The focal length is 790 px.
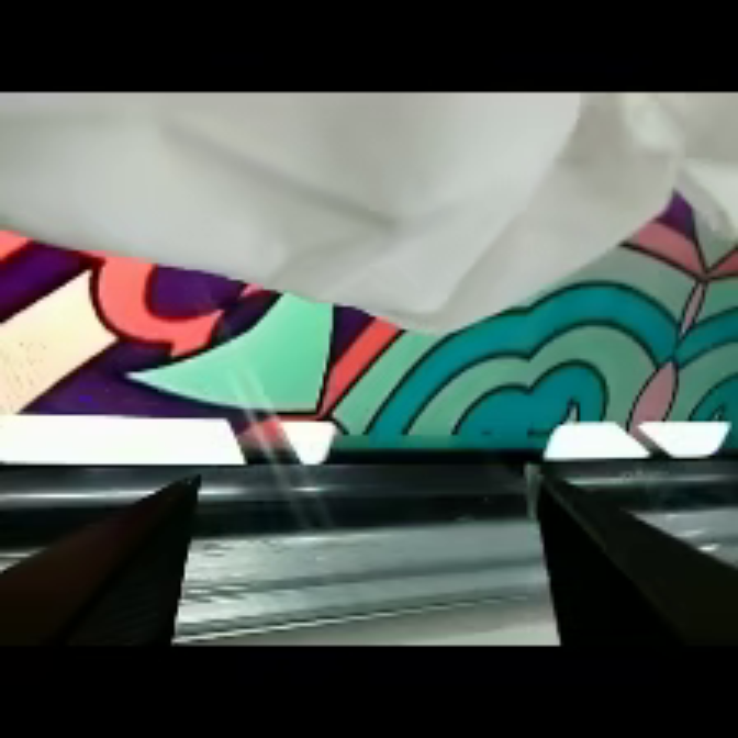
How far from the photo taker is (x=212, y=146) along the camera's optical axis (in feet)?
0.568

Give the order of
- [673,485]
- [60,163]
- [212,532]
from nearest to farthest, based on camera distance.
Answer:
1. [60,163]
2. [212,532]
3. [673,485]

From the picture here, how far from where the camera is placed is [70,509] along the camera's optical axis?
20.0cm

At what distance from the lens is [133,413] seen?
0.195 m

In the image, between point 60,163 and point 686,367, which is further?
point 686,367

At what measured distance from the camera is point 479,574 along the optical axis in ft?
0.911

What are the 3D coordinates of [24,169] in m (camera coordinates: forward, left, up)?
(0.161, 0.065, 0.043)

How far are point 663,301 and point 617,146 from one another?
6.0 centimetres

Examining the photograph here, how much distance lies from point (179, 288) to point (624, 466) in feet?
0.583

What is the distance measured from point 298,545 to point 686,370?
0.147 metres

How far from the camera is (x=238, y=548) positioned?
22.9 cm

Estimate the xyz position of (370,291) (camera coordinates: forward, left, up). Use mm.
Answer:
(206, -7, 23)

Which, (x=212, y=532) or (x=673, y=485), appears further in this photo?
(x=673, y=485)

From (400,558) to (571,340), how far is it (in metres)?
0.088

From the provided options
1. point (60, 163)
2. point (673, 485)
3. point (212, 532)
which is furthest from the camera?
point (673, 485)

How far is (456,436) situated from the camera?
24.3 centimetres

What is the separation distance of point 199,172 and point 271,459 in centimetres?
8.2

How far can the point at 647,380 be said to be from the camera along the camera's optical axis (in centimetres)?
26.7

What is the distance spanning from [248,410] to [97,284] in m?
0.052

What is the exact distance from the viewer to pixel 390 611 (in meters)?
0.267

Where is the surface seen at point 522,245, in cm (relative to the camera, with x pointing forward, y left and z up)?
(21.8, -4.9, 3.8)

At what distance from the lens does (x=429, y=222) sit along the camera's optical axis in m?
0.203
